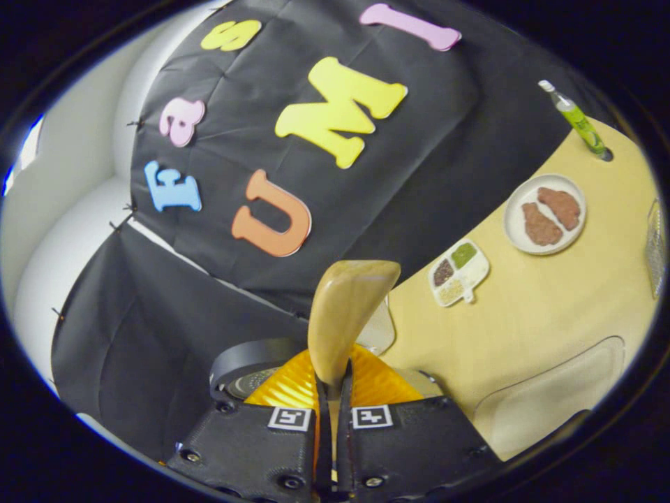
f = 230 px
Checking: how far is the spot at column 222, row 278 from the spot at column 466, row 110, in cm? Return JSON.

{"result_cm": 113.7}

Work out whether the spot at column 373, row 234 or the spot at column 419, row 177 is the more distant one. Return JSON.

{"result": "spot at column 373, row 234"}

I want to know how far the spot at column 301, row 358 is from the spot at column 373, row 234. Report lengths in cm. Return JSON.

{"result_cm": 62.6}

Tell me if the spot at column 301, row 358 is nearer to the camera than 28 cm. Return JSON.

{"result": true}

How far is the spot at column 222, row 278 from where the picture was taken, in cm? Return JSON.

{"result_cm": 89.8}

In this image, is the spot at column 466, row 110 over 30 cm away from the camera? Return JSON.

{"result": true}

